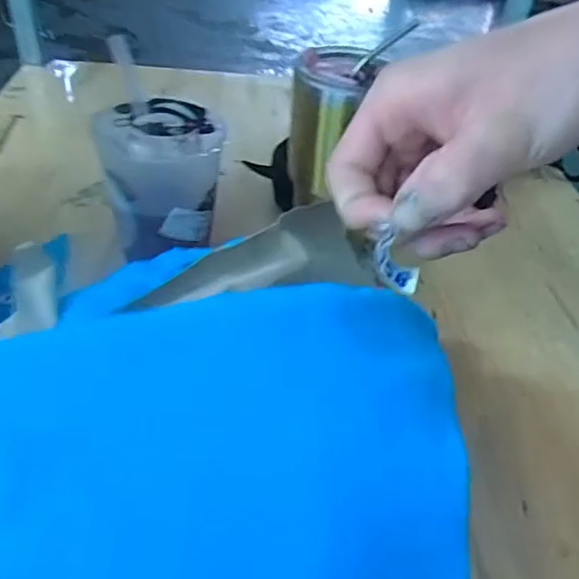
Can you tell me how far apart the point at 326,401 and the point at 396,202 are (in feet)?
0.289

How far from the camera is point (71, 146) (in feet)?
2.545

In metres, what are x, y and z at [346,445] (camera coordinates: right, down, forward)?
(0.023, 0.063, 0.232)

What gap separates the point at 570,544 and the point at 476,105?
0.310 metres

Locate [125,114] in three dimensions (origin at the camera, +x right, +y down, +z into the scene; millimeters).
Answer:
(-140, -151, 491)

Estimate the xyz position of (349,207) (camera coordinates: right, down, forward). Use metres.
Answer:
(0.026, -0.035, 0.244)

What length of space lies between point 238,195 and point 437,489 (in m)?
0.547

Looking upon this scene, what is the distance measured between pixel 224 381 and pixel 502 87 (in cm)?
15.9

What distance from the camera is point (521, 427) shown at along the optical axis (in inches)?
17.91

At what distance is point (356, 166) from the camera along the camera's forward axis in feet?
0.808

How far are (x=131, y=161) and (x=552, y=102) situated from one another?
32.8cm

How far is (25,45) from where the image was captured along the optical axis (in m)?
0.932

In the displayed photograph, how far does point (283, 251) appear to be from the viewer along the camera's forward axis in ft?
1.122

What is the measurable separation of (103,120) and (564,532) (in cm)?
46.7

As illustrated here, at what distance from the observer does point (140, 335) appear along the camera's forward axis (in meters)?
0.233

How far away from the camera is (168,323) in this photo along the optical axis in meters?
0.239

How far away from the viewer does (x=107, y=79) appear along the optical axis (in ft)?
2.855

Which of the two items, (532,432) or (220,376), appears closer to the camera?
(220,376)

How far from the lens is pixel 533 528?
386 mm

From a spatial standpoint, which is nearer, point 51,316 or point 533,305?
point 51,316

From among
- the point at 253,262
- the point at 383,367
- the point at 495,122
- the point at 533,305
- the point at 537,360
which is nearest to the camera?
the point at 495,122

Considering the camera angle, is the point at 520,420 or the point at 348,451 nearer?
the point at 348,451

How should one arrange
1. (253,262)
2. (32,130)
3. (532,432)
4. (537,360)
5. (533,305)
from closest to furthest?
(253,262), (532,432), (537,360), (533,305), (32,130)
